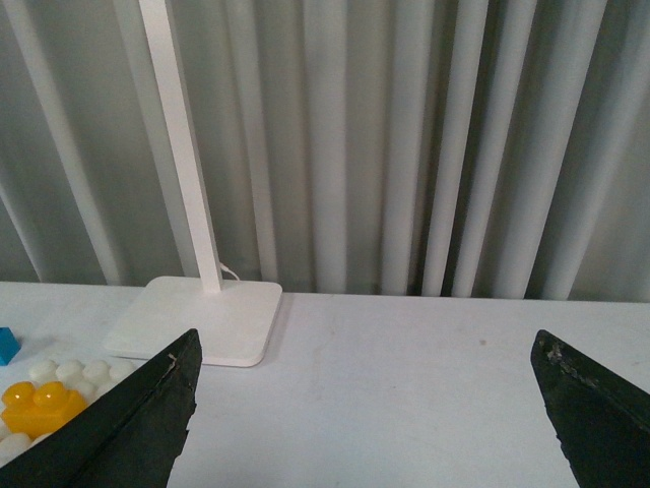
Please report the distance between the lens and point (200, 444). In m, please. Reply in plain English.
Somewhere near 0.394 metres.
Measured from the camera, is point (171, 212) farther than point (307, 392)?
yep
Which sits further from the lens, point (583, 309) or point (453, 453)? Reply in plain English.
point (583, 309)
Please report the distance between the lens and point (118, 49). In m, please. Reply in plain English.
It's roughly 0.513 metres from the lens.
What is the depth value of point (105, 75), in m? Reply in plain English.
About 0.529 metres from the camera.
